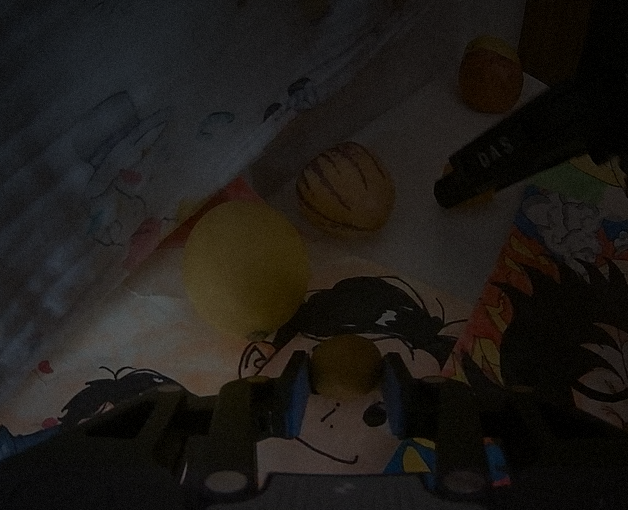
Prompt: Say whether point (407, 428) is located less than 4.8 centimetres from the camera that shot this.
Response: No

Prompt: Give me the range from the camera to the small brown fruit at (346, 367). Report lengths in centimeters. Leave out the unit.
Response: 13.3

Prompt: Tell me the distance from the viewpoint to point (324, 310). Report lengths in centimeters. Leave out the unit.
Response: 19.2

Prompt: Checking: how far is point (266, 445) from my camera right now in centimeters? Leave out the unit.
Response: 14.5

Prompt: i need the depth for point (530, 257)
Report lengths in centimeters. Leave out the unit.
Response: 21.0

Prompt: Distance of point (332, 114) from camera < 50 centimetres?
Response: Yes

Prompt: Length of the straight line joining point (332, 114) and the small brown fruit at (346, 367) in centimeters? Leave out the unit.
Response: 19.9

